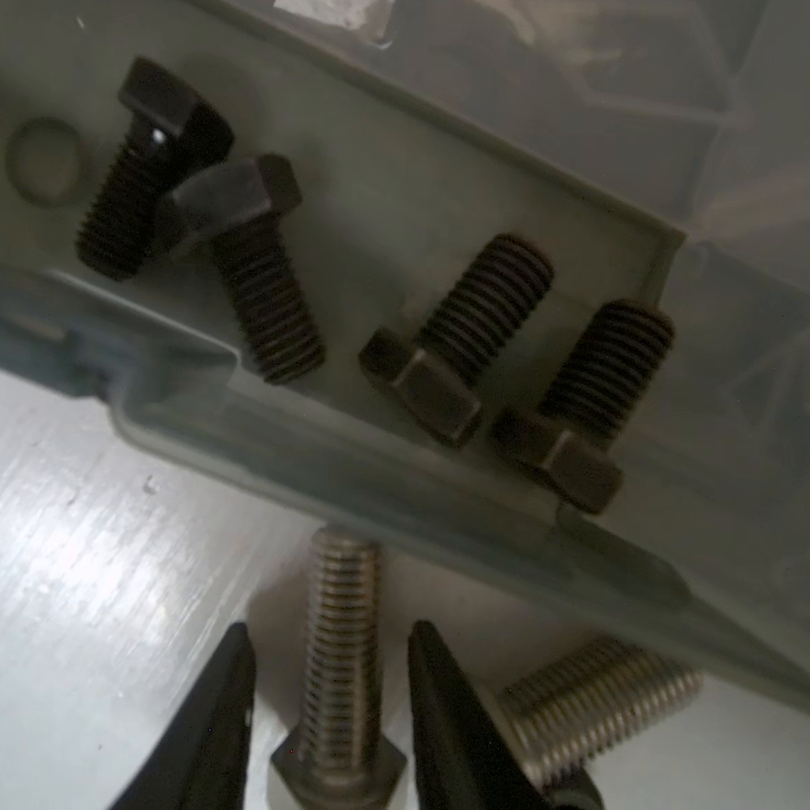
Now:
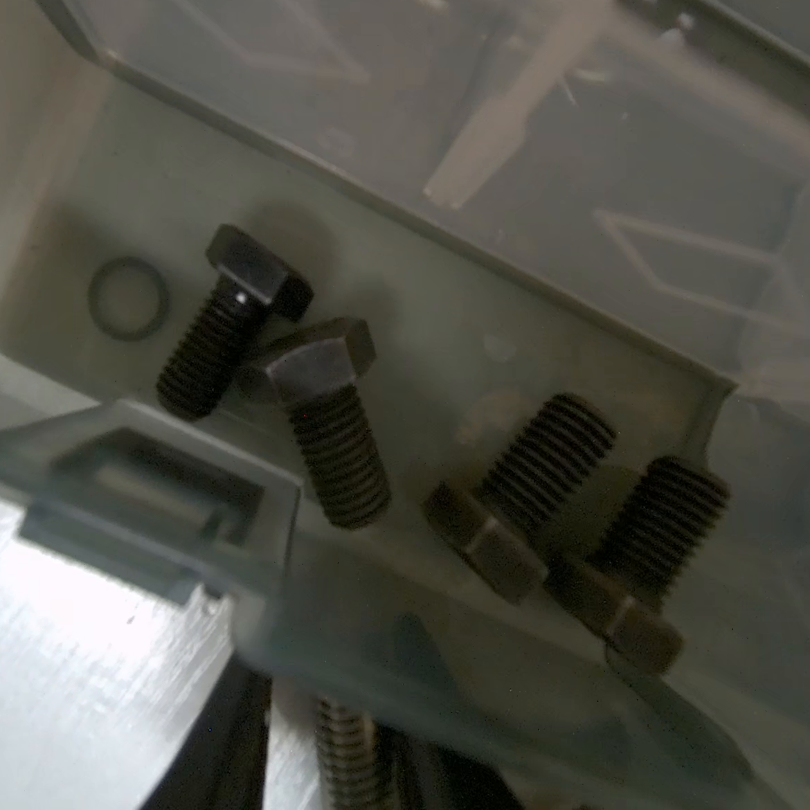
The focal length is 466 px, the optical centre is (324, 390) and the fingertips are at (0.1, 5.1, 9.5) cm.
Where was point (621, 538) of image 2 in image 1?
[566, 384]
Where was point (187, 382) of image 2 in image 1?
[108, 234]
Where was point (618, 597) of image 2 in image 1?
[556, 431]
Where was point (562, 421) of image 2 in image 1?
[503, 259]
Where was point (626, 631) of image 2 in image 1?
[563, 463]
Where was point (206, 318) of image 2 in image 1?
[122, 163]
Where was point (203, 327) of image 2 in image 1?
[120, 172]
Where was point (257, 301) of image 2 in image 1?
[171, 136]
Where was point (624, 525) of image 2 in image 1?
[569, 371]
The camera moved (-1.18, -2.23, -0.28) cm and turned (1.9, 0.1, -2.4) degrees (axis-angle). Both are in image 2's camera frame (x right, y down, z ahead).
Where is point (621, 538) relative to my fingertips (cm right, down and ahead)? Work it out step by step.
Same point in image 1: (566, 384)
Lens distortion: small
Corrected for the turn = (566, 384) rotated by (-1.9, -0.1, 2.4) degrees = (565, 410)
Shift in y = 410 - 538 = -128 px
Pixels from centre = 410 - 390 = 20 px
Depth = (focal length * move down - pixels from centre * move ahead) / shift = (466 * (-2.23) - 20 * (-0.28)) / (-128) = (-1039.18 - (-5.6)) / (-128) = -1033.58 / (-128) = 8.1 cm
Right of the camera ≈ 5.1 cm
Down from the camera ≈ 2.4 cm
Offset = (right, down, depth) - fingertips = (5.1, 2.4, 8.1) - (0.1, 5.1, 9.5) = (5.0, -2.7, -1.4) cm
Between the fingers? no
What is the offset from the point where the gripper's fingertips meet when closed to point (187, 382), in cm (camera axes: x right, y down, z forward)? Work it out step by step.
Same point in image 1: (108, 234)
Lens distortion: small
Corrected for the turn = (108, 234) rotated by (-1.9, -0.1, 2.4) degrees = (116, 242)
Shift in y = 242 - 382 = -140 px
Pixels from centre = 242 - 390 = -148 px
Depth = (focal length * move down - pixels from centre * move ahead) / shift = (466 * (-2.23) - (-148) * (-0.28)) / (-140) = (-1039.18 - 41.44) / (-140) = -1080.62 / (-140) = 7.7 cm
Right of the camera = (x - centre x) * depth / focal length = (187 - 324) * 7.7 / 466 = -2.3 cm
Down from the camera = (y - centre y) * depth / focal length = (382 - 390) * 7.7 / 466 = -0.1 cm
Offset = (right, down, depth) - fingertips = (-2.3, -0.1, 7.7) - (0.1, 5.1, 9.5) = (-2.4, -5.2, -1.8) cm
Between the fingers? no
